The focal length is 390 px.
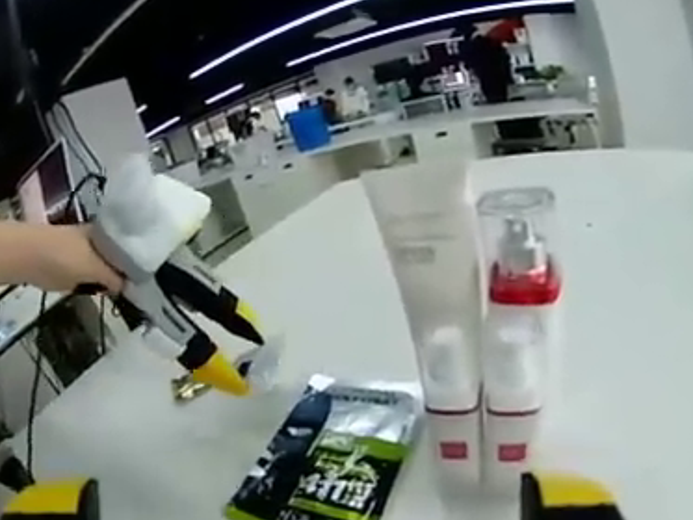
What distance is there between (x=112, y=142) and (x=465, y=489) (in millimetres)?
4538

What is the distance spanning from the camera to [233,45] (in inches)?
175.55

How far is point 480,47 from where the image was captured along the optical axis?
11.641 feet

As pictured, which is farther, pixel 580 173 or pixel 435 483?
pixel 580 173

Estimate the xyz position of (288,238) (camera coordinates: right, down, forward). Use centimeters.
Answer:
(-12.4, -4.7, 84.2)

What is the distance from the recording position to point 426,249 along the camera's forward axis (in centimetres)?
20.2

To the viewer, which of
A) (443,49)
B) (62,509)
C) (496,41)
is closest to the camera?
(62,509)

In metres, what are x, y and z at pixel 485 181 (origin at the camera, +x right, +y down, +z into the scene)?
(0.318, -0.185, 0.842)

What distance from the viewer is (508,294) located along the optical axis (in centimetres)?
17.8

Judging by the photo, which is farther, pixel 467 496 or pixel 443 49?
pixel 443 49

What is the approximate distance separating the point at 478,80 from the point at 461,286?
4.284 meters

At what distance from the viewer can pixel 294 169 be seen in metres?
2.822

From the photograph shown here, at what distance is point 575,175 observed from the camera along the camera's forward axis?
0.730 metres

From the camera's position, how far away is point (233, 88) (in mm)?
5118

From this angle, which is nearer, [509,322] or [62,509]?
[62,509]

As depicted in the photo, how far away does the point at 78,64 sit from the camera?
3.146m

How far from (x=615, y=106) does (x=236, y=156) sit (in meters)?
2.991

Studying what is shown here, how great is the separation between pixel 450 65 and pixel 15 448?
5.017m

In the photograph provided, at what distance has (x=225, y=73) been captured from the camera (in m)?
5.027

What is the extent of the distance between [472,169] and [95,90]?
4.485 m

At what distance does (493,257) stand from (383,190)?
0.217 ft

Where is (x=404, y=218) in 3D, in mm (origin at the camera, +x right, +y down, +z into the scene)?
(30, -22, 202)

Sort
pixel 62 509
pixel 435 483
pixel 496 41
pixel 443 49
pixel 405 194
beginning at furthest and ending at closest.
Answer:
pixel 443 49, pixel 496 41, pixel 435 483, pixel 405 194, pixel 62 509
